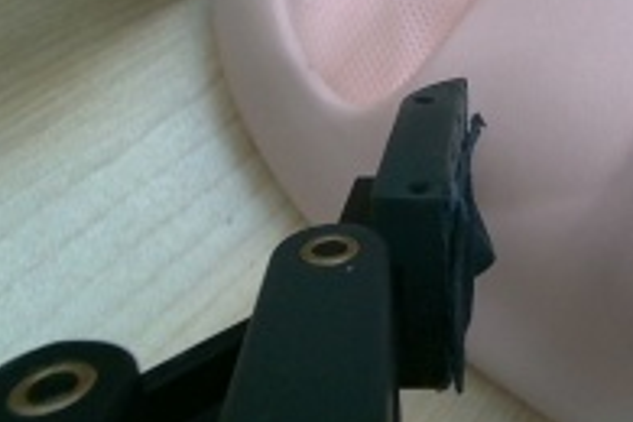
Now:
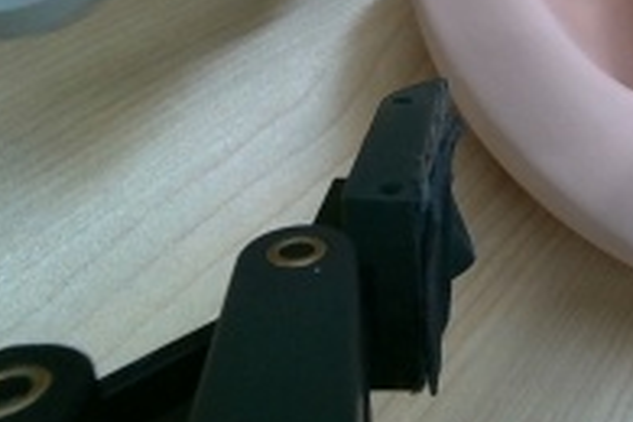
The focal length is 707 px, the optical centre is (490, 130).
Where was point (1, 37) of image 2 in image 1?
out of view
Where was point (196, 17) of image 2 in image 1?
[88, 0]
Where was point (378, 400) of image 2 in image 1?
hidden
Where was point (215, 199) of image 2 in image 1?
[107, 198]
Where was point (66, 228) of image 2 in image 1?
out of view
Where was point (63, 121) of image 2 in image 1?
out of view
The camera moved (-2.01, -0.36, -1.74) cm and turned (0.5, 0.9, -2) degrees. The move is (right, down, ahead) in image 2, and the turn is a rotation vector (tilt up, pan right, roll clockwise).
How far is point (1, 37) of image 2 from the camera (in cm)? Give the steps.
Match in image 1: out of view, so can't triangulate
Depth ≈ 15.8 cm
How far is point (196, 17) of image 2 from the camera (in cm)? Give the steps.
Match in image 1: (88, 0)
Lens distortion: small
Without the rotation = (88, 0) rotated by (-0.5, -0.9, 2) degrees = (79, -9)
Shift in x = 79 − 196 = -117 px
Pixels from centre = 79 − 490 = -411 px
Depth = (focal length × move right − pixels from centre × move ahead) / shift = (707 × (-2.01) − (-411) × (-1.74)) / (-117) = (-1421.07 − 715.14) / (-117) = -2136.21 / (-117) = 18.3 cm
